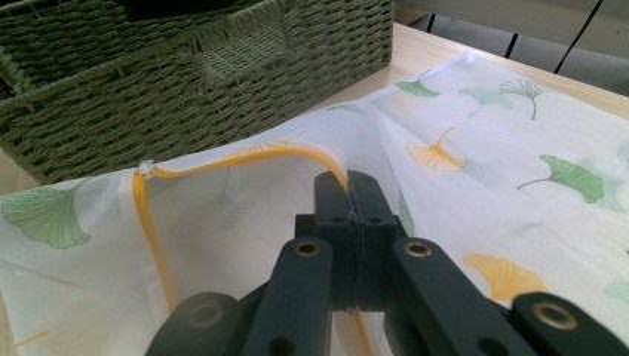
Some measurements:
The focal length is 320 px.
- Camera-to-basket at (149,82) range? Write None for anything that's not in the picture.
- 24.5 centimeters.
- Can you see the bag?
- Yep.
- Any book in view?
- Nope.
